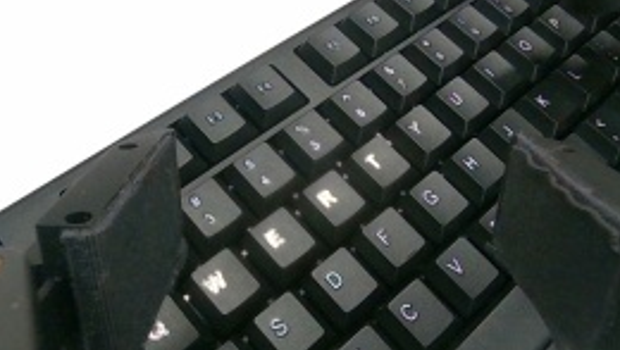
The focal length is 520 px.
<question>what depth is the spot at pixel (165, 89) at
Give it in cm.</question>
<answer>Roughly 18.2 cm from the viewpoint.</answer>
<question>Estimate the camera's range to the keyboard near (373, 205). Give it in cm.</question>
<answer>14.8 cm from the camera.</answer>
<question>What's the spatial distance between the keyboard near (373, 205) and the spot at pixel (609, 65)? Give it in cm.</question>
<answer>Estimated: 10.3 cm.</answer>
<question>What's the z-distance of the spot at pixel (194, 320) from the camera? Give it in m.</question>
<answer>0.124 m or so.</answer>
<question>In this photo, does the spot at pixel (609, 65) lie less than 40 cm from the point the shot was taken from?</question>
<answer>yes</answer>
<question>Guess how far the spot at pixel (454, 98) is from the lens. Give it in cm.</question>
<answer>I'd estimate 16.6 cm.</answer>
